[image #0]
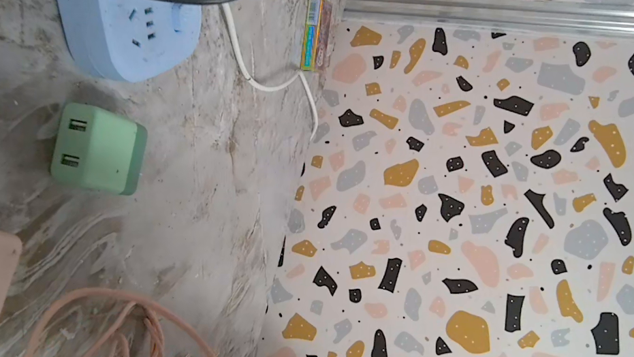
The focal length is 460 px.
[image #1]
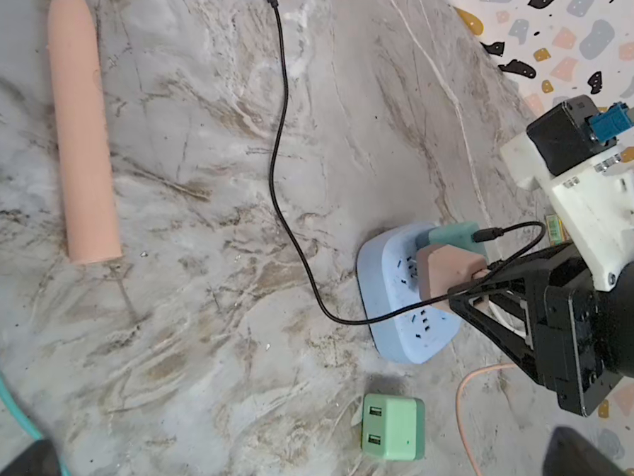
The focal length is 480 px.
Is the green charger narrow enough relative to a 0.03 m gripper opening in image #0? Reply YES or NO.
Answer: NO
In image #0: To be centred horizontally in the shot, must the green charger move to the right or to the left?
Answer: right
